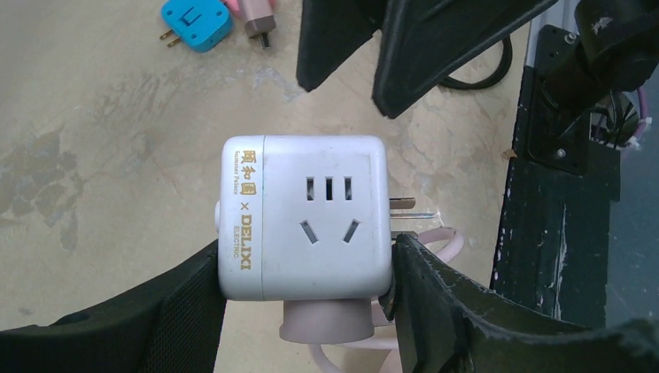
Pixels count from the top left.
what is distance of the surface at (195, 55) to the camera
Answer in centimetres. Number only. 40.2
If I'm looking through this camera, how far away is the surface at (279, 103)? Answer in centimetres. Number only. 39.6
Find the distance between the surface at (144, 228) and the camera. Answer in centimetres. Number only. 33.6
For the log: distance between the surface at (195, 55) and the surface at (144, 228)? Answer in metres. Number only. 0.188
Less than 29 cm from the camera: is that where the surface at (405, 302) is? Yes
